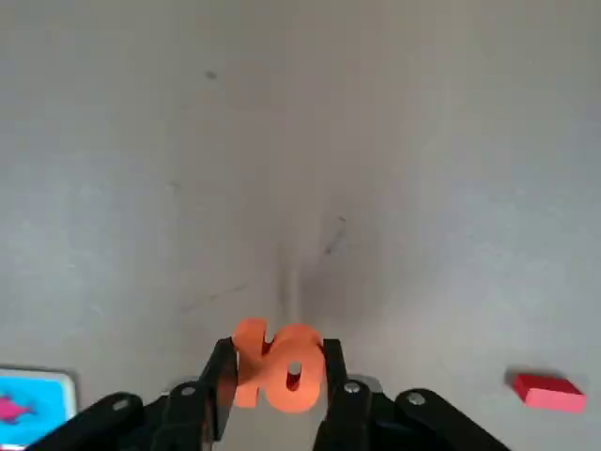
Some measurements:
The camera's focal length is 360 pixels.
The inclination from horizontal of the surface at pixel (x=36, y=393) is 2 deg.
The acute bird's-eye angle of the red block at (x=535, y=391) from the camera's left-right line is 6 deg.
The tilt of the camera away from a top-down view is 13 deg.
